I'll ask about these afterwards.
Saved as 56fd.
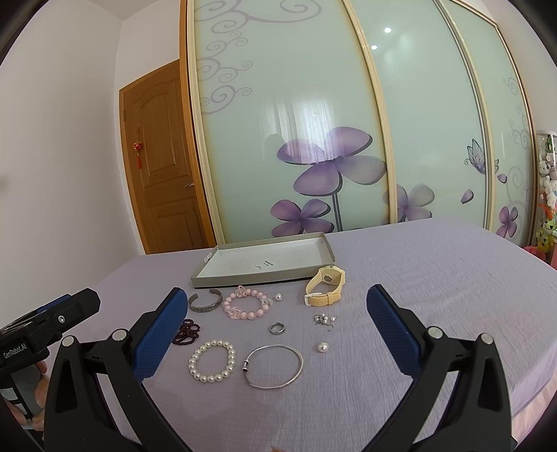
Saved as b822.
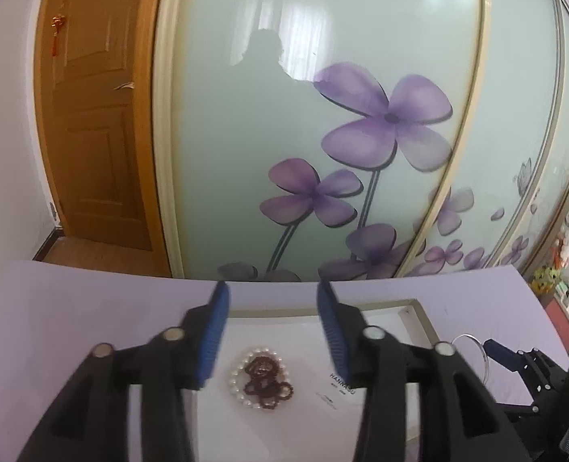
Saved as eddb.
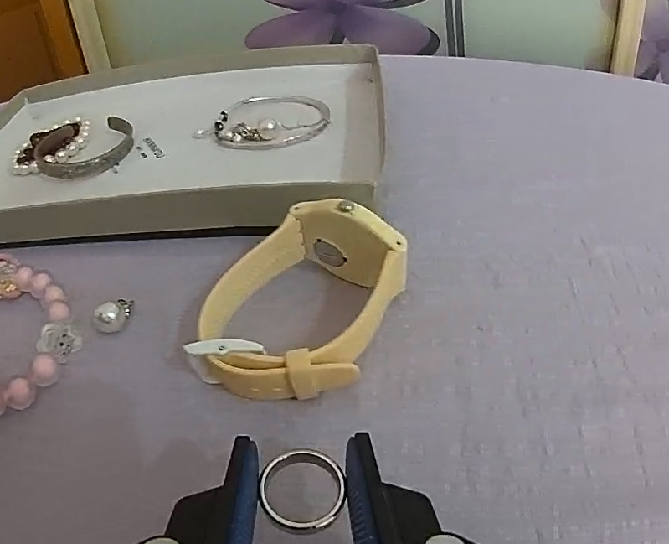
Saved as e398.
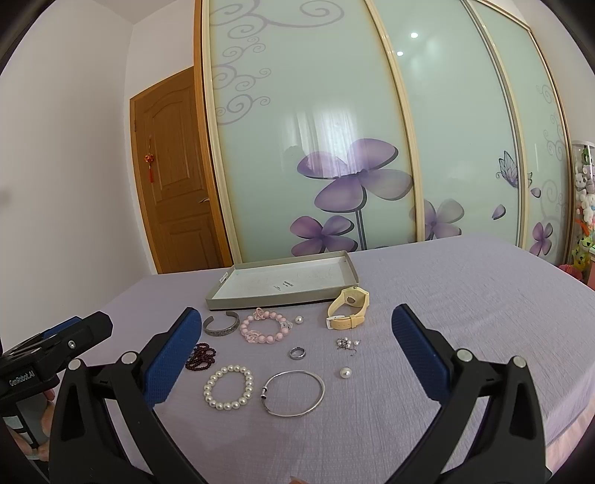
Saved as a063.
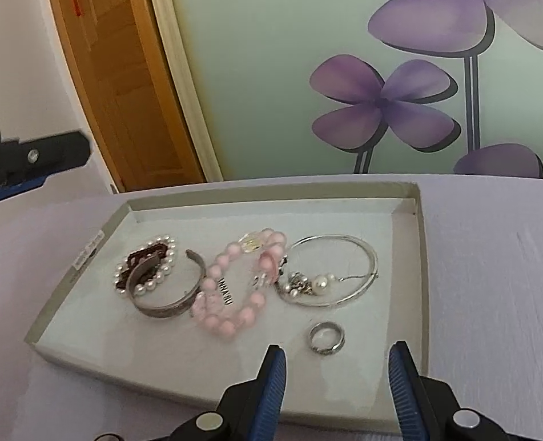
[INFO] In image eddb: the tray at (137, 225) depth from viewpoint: 9.0 inches
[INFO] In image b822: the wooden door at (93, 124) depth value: 33.2 inches
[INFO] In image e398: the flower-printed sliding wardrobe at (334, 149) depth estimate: 33.9 inches
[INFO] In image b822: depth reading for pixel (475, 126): 23.0 inches
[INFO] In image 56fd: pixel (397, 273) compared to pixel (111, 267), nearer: Pixel (397, 273)
